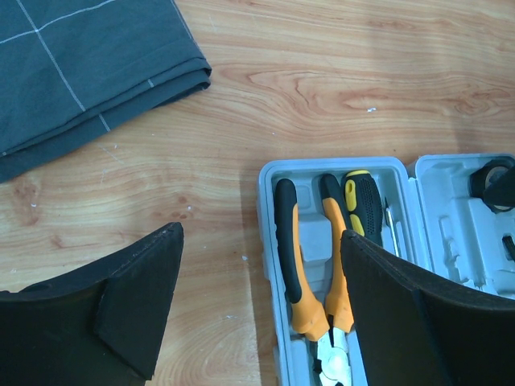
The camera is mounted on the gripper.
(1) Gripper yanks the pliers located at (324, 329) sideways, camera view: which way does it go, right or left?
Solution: left
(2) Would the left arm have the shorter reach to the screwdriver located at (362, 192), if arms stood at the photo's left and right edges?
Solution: no
